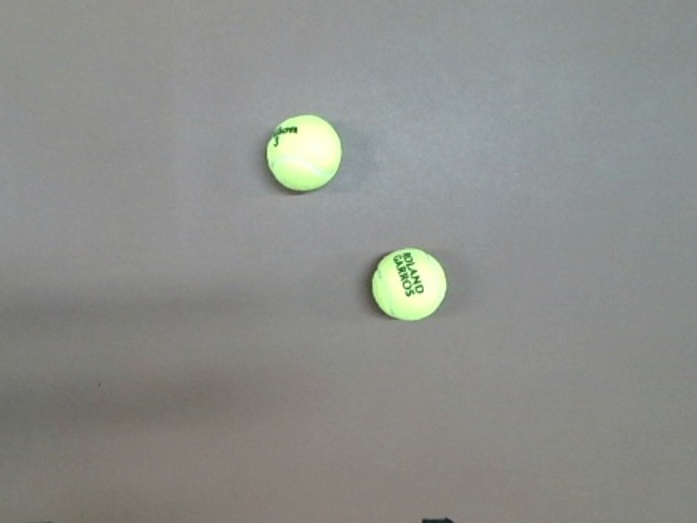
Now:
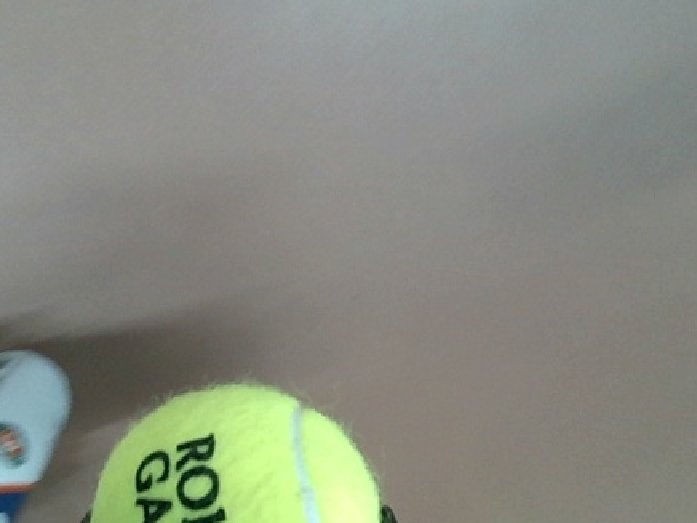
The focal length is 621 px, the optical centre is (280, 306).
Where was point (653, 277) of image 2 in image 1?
[307, 447]
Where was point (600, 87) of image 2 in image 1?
[291, 305]
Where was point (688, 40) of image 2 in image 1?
[353, 296]
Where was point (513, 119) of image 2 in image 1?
[231, 305]
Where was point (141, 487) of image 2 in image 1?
moved
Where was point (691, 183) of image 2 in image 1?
[343, 389]
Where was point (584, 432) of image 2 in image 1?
out of view
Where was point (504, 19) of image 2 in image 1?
[237, 243]
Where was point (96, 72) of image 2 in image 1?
out of view
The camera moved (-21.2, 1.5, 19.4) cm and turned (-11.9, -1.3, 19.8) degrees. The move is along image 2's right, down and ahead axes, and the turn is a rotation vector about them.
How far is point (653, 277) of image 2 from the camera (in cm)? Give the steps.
In image 1: (307, 447)
Lens distortion: small
Without the rotation = (307, 447) rotated by (11.9, 1.3, -19.8) degrees = (344, 299)
Disparity in x = 344 − 653 = -309 px
Pixels from centre = 344 − 280 = 64 px
Depth = (focal length × move right − pixels from centre × move ahead) ÷ disparity = (621 × (-21.2) − 64 × 19.4) ÷ (-309) = (-13165.2 − 1241.6) ÷ (-309) = -14406.8 ÷ (-309) = 46.6 cm
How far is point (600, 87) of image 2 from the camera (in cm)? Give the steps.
In image 1: (291, 305)
Lens distortion: small
Without the rotation = (291, 305) rotated by (11.9, 1.3, -19.8) degrees = (282, 170)
Disparity in x = 282 − 600 = -318 px
Pixels from centre = 282 − 280 = 2 px
Depth = (focal length × move right − pixels from centre × move ahead) ÷ disparity = (621 × (-21.2) − 2 × 19.4) ÷ (-318) = (-13165.2 − 38.8) ÷ (-318) = -13204 ÷ (-318) = 41.5 cm
